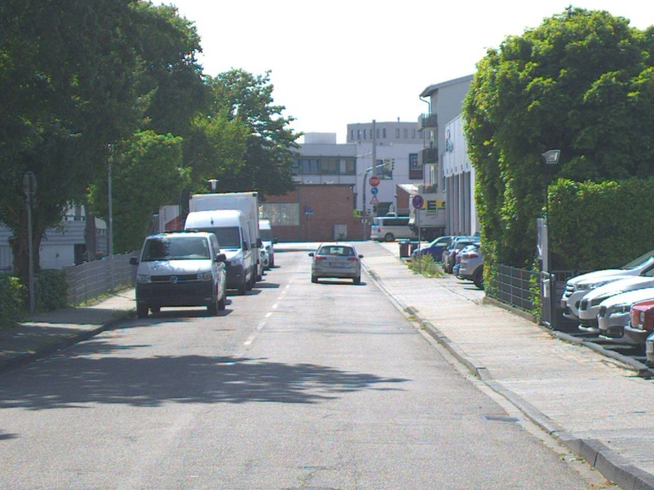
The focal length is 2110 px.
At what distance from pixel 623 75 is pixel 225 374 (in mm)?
16956

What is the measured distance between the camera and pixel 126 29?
33714 mm

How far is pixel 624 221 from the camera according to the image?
132 ft

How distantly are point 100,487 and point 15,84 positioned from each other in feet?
71.3

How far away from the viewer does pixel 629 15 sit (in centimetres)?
4480

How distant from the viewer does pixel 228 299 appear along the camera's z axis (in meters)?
49.4

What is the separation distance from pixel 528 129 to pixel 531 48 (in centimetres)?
168

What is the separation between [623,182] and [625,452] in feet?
82.3

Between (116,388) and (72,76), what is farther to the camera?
(72,76)

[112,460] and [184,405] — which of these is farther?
[184,405]

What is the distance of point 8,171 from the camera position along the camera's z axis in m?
33.3

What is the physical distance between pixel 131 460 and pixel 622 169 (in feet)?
88.2

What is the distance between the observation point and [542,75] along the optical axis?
4247 cm

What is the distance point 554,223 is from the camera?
4277cm

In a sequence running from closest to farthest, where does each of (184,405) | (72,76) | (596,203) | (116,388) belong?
(184,405), (116,388), (72,76), (596,203)

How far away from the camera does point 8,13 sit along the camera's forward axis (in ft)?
104

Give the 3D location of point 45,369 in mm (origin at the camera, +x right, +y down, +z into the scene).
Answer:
(-3959, 1736, 29820)

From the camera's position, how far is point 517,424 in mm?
20324

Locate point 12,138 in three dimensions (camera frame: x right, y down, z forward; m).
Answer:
(-5.03, -1.70, 34.01)

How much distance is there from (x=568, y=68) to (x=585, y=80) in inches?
18.2

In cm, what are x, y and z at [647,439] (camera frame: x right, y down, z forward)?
(271, 164, 1769)

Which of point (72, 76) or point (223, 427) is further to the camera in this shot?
point (72, 76)

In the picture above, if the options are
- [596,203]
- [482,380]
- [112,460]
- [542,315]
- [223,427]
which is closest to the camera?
[112,460]
